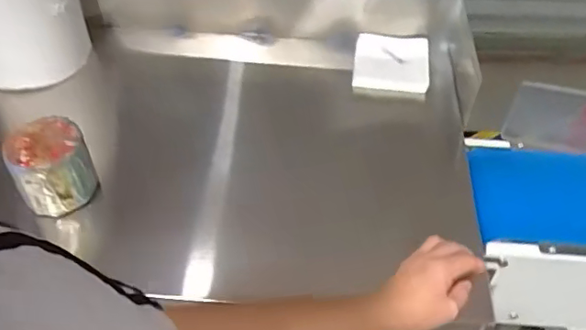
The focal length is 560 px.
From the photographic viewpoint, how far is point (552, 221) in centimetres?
92.4

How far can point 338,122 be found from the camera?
2.970 ft

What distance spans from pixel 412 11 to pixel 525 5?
154.1cm

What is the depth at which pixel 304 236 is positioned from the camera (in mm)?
1164

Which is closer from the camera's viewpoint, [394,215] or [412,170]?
[412,170]

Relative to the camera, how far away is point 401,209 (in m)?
1.102

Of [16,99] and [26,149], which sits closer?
[26,149]

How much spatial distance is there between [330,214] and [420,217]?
17.9 centimetres

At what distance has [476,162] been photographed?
33.05 inches

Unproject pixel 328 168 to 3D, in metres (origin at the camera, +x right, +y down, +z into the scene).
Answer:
(0.065, 0.006, 1.009)

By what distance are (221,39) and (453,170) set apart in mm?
469

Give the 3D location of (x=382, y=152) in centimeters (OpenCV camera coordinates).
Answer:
(15.6, -2.1, 96.9)

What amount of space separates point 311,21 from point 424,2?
191 mm

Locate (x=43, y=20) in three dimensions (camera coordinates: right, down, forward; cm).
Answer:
(-34.4, -19.9, 77.4)

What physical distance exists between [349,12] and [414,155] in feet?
0.886

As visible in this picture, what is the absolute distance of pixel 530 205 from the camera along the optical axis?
906 millimetres

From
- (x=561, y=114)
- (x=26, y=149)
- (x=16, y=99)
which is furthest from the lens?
(x=16, y=99)

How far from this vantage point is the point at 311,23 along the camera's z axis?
0.965 m

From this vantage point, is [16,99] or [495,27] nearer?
[16,99]

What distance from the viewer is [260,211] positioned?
1113 millimetres

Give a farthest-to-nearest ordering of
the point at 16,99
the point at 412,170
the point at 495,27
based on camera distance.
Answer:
the point at 495,27
the point at 412,170
the point at 16,99

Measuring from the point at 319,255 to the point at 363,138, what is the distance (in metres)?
0.360

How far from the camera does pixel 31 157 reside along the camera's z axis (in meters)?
0.632
